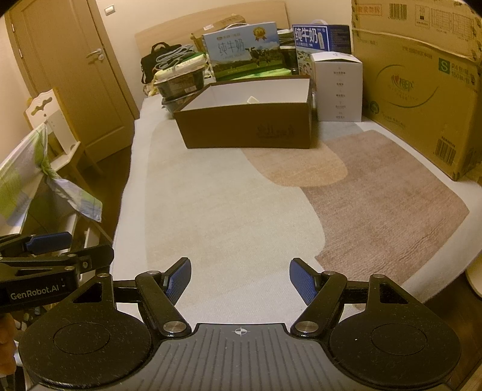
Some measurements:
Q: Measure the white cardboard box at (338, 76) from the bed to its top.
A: 18.6 centimeters
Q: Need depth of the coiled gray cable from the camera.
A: 112.7 centimeters
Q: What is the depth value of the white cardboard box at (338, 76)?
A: 47.5 centimeters
